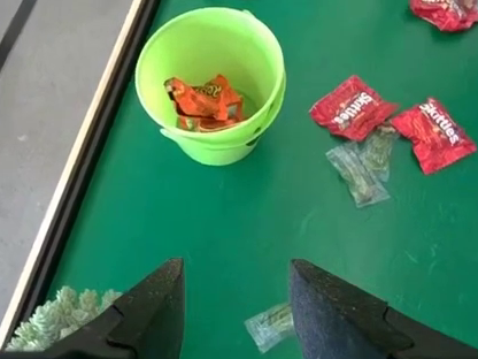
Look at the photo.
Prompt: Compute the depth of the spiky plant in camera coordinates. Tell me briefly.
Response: It's about 318mm away.

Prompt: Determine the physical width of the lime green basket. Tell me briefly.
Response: Approximately 154mm.

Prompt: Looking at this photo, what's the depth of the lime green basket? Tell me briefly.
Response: Its depth is about 410mm.

